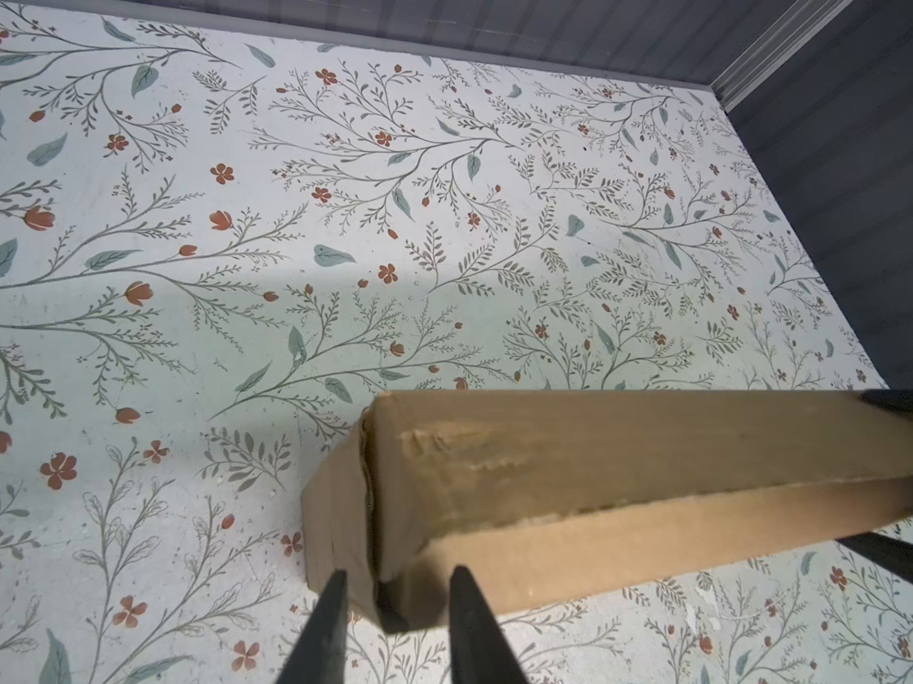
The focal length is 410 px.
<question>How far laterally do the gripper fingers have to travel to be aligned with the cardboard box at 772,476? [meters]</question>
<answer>right: 0.126 meters</answer>
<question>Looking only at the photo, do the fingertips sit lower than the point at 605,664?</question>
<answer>no</answer>
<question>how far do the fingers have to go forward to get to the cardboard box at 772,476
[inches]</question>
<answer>1.6 inches</answer>
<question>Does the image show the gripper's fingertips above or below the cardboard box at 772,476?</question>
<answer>below</answer>
